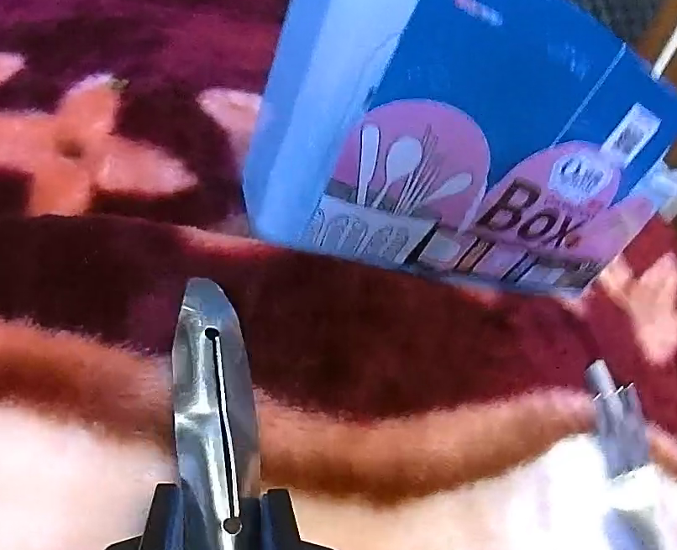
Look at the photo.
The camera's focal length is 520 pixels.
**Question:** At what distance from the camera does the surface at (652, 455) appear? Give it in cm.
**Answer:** The surface at (652, 455) sits about 19.9 cm away.

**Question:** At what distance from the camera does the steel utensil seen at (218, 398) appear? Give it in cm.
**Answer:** The steel utensil seen at (218, 398) sits about 12.2 cm away.

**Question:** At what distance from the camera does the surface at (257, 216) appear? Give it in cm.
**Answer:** The surface at (257, 216) sits about 19.3 cm away.

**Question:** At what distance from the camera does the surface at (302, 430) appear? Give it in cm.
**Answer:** The surface at (302, 430) sits about 13.7 cm away.

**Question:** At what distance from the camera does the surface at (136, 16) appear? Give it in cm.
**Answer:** The surface at (136, 16) sits about 27.7 cm away.

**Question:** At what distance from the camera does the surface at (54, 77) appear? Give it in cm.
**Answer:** The surface at (54, 77) sits about 20.8 cm away.

